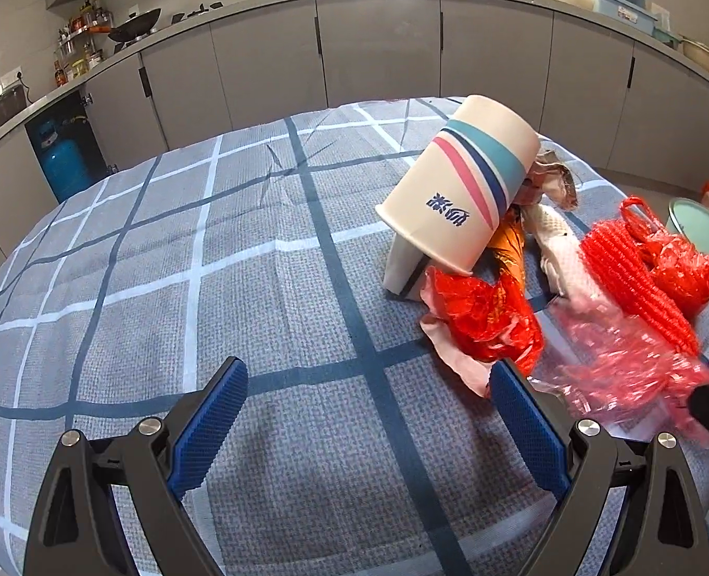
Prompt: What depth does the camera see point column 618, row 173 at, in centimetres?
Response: 105.9

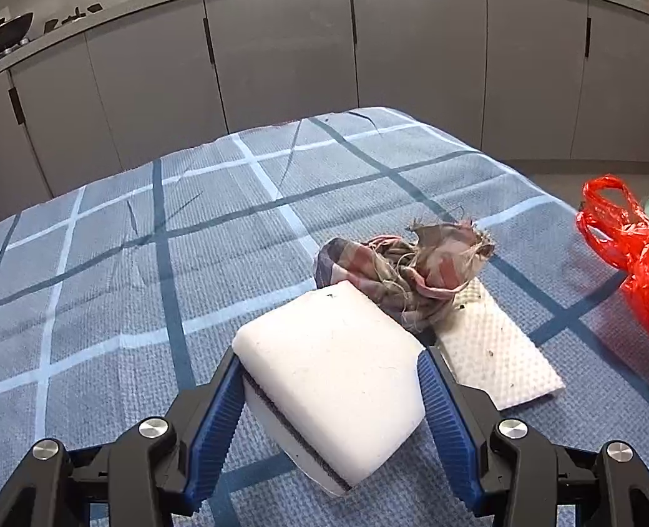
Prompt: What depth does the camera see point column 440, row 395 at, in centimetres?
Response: 9.2

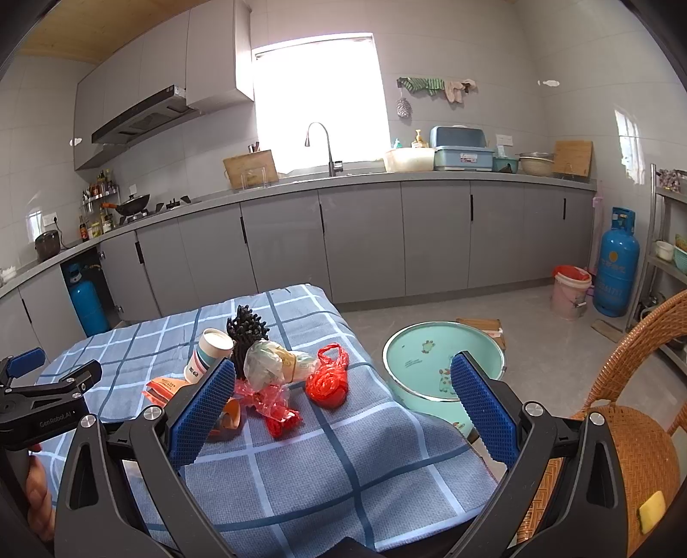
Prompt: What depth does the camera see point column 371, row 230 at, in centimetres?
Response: 136.0

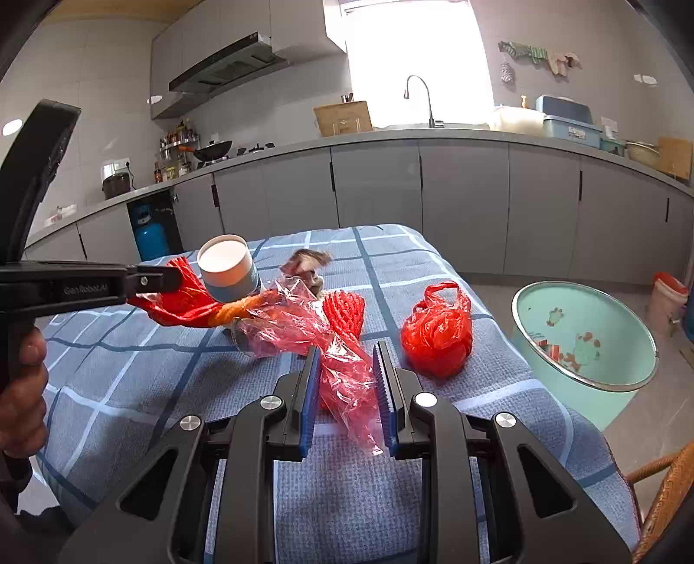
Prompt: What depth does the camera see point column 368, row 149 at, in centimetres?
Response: 112.8

